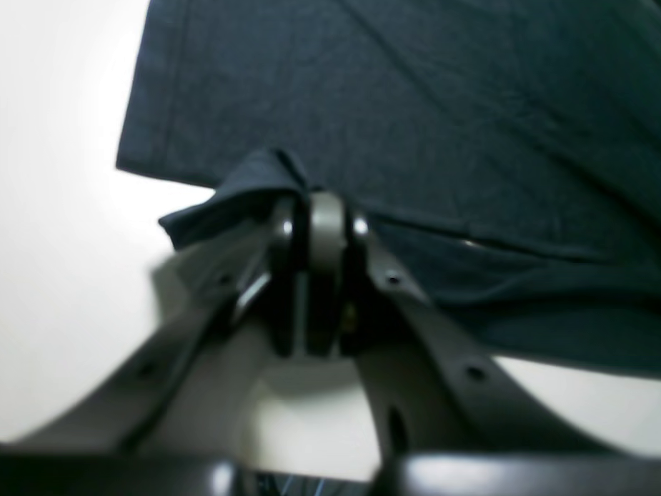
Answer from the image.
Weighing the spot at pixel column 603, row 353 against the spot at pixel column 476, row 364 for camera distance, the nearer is the spot at pixel column 476, row 364.
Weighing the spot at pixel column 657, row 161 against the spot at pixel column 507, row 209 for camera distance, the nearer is the spot at pixel column 507, row 209.
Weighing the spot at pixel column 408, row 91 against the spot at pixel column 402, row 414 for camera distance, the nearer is the spot at pixel column 402, row 414.
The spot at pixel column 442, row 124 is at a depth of twenty-seven centimetres.
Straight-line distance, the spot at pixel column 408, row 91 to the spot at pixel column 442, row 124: three centimetres.
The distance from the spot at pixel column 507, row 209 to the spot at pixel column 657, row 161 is twenty-one centimetres.
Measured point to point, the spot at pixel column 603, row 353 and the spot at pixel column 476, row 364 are twenty-four centimetres apart.
